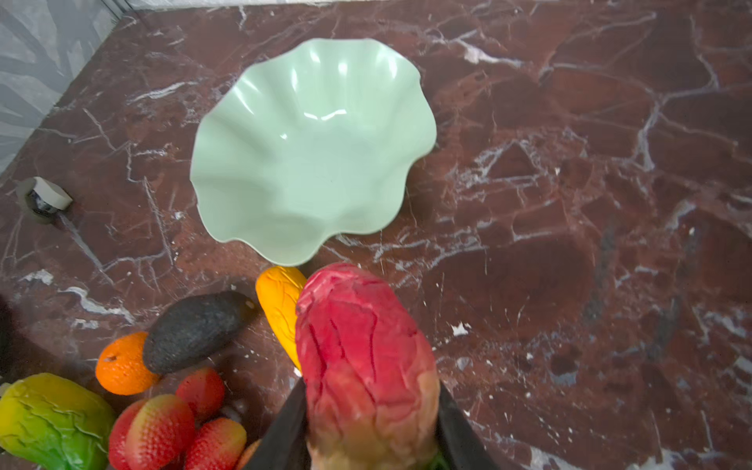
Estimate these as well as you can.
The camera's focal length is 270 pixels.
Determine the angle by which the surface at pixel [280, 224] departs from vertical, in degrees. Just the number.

39

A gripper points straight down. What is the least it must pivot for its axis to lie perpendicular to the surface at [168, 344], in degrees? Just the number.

16

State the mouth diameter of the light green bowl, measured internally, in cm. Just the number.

20.8

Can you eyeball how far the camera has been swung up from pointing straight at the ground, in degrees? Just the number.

23

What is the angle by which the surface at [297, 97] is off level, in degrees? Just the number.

48

